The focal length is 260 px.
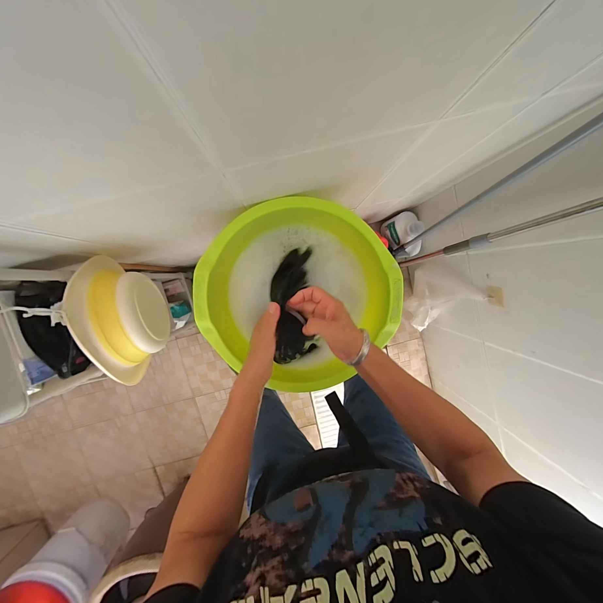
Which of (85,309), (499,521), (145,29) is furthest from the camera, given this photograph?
(85,309)

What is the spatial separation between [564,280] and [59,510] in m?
2.365

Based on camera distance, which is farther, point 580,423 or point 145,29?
point 580,423

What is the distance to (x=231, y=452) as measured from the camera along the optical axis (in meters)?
0.366

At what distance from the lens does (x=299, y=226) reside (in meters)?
0.628

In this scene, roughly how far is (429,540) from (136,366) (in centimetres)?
61.5

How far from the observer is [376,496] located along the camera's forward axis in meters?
0.257

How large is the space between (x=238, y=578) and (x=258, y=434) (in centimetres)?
50.4

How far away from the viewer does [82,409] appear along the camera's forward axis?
1.280 m

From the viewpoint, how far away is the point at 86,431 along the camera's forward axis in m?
1.302

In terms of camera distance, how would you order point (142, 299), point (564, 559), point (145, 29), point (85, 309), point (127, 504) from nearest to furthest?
1. point (145, 29)
2. point (564, 559)
3. point (85, 309)
4. point (142, 299)
5. point (127, 504)

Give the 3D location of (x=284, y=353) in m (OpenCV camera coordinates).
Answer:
(-0.038, 0.117, 0.576)

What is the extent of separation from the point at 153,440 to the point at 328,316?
137.2cm

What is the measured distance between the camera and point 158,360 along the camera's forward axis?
1227 mm

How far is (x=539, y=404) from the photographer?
0.698m

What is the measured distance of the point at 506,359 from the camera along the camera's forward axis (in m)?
0.769

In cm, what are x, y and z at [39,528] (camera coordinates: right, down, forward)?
(-134.4, 116.1, 132.4)

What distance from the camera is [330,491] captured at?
27.8cm

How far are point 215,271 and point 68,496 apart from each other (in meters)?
1.739

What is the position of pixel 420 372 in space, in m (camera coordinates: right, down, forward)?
(0.567, 0.338, 1.233)

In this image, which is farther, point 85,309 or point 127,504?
point 127,504

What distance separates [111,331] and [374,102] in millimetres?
633

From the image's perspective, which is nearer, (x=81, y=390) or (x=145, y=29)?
(x=145, y=29)
